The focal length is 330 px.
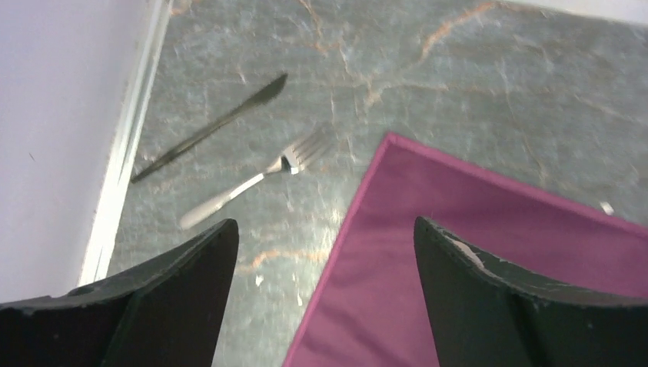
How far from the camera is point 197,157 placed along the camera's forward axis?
14.24 inches

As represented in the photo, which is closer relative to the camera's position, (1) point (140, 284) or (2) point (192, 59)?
(1) point (140, 284)

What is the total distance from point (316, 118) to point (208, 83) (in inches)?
5.00

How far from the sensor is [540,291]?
70mm

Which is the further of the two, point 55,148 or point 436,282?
point 55,148

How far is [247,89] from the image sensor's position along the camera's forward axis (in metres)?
0.35

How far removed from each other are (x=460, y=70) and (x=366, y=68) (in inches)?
3.40

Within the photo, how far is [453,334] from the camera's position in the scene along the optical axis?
10.2cm

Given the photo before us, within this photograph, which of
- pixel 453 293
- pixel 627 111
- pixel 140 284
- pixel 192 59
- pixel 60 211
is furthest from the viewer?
pixel 60 211

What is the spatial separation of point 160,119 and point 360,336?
0.32m

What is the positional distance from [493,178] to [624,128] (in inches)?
4.32

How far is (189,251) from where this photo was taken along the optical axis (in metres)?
0.10

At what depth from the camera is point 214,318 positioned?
0.12m

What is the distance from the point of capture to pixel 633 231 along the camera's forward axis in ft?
0.88

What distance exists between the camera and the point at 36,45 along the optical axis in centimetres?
32.7

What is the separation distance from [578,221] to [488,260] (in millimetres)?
250

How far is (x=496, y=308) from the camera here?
0.07 m

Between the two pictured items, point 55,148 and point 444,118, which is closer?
point 444,118

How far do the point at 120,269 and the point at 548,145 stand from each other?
464 millimetres

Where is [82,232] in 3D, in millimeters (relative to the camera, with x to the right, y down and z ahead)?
(-292, 60, 402)

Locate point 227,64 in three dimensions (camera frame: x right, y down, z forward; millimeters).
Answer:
(-102, -126, 353)

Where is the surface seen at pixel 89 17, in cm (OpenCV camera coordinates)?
(-25.6, -18.2, 36.4)

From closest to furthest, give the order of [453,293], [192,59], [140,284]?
1. [140,284]
2. [453,293]
3. [192,59]
